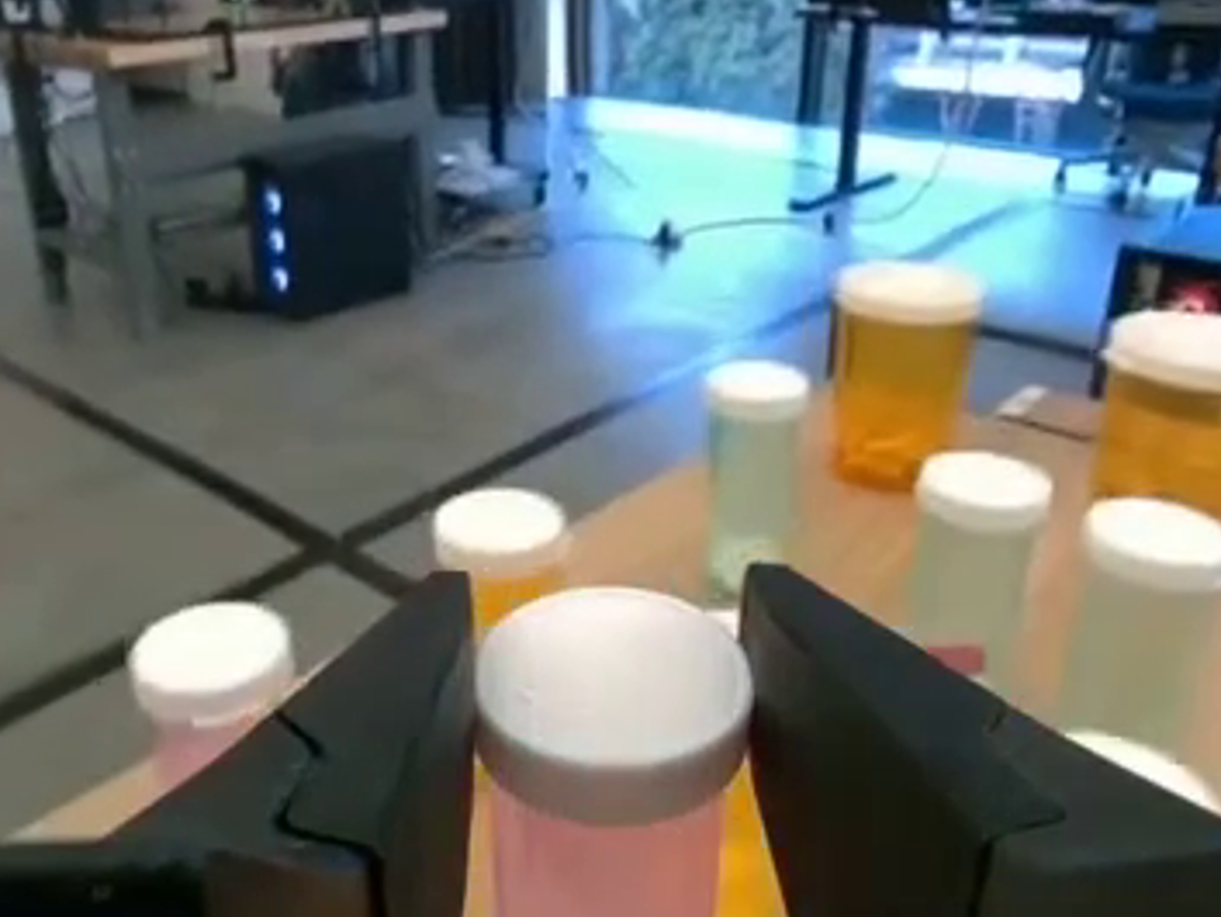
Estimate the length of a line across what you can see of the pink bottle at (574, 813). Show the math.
Real size ≈ 2.1 cm
Endpoints: (492, 813), (721, 813)
Size in pixels = 721 - 492 = 229 px
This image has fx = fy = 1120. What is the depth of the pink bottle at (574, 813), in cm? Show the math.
Distance = focal length * real size / size in pixels = 1120 * 2.1 / 229 = 10.3 cm
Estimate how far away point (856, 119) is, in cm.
431.5
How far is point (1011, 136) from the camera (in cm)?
428.5
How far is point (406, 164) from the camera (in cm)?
336.3
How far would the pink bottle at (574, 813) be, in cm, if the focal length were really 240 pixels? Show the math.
Distance = focal length * real size / size in pixels = 240 * 2.1 / 229 = 2.2 cm
